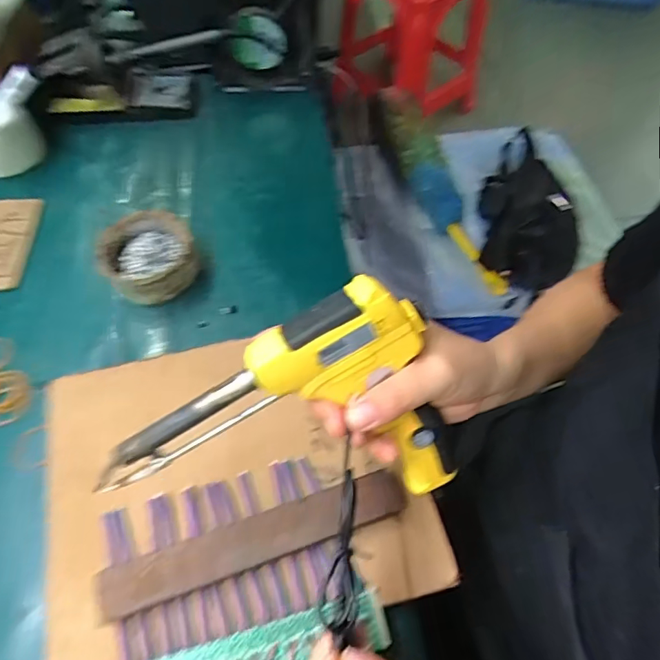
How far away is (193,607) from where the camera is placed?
1.035ft

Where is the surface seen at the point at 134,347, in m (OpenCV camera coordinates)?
(-0.172, 0.015, 0.430)

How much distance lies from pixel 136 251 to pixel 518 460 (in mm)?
381

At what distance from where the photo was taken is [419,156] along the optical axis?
3.296 feet

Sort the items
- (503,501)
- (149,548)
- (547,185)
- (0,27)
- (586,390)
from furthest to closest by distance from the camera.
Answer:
(547,185)
(0,27)
(503,501)
(149,548)
(586,390)

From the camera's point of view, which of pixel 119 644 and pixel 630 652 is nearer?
pixel 630 652

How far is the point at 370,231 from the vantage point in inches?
36.41

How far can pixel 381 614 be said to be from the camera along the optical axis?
1.018 ft

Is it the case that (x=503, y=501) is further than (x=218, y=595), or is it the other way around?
(x=503, y=501)

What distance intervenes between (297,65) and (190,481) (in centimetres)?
49.0

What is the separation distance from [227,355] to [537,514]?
0.262m

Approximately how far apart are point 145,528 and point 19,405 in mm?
163

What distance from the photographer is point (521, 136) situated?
3.458ft

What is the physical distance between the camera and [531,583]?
0.365 m

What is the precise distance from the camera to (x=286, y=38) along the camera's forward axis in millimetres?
556

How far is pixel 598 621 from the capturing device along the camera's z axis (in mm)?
268

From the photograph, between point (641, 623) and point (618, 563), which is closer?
point (641, 623)

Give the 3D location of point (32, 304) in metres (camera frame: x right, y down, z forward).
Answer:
(-0.281, -0.025, 0.462)

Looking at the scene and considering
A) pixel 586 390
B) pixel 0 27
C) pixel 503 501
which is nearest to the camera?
pixel 586 390

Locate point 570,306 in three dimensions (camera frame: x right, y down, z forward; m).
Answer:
(0.191, -0.019, 0.383)

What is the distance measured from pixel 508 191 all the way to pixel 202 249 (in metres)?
0.729

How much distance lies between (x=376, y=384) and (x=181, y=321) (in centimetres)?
23.6

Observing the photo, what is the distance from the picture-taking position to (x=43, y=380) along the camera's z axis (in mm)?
411
